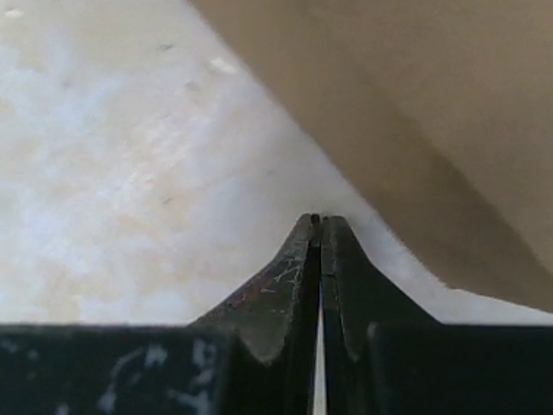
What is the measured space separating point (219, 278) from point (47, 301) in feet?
0.150

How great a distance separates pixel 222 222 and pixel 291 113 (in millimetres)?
34

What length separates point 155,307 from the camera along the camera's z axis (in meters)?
0.159

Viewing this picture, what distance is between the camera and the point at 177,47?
0.146m

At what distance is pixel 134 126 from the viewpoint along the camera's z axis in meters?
0.150

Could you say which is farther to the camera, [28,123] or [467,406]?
[28,123]

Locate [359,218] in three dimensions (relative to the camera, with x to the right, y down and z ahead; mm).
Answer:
(22, 3, 153)

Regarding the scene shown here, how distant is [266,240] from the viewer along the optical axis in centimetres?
15.5

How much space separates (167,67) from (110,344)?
12.2 cm

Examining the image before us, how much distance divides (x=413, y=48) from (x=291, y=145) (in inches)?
2.85

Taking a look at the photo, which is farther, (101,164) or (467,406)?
(101,164)

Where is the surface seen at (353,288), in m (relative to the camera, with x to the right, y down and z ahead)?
(0.013, 0.014, 0.098)

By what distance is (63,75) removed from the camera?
0.486 feet

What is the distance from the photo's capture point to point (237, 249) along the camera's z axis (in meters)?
0.156

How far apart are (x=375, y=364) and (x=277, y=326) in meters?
0.049

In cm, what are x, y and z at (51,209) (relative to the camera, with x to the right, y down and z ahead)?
(-5.8, 0.0, 15.5)

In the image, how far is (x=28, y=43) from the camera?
147mm

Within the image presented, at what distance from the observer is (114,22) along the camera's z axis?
0.145m

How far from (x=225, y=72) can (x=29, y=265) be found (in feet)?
0.237

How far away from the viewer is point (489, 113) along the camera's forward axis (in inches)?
3.14
